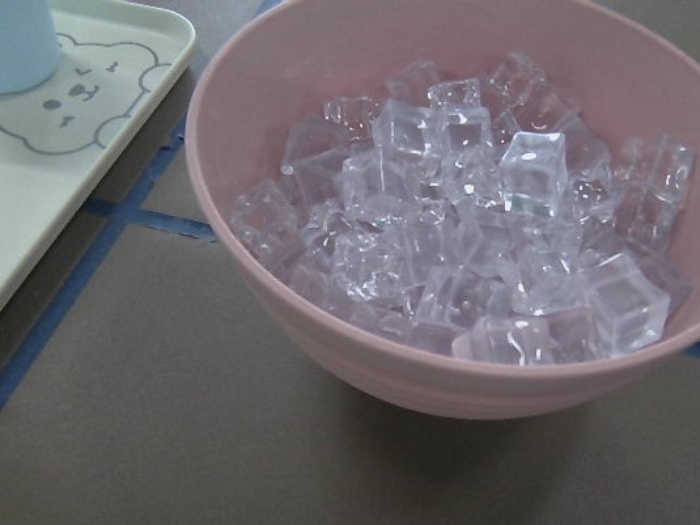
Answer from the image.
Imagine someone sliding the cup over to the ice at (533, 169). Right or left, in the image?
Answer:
right
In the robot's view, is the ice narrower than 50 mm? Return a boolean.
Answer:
true
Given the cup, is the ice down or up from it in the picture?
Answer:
down
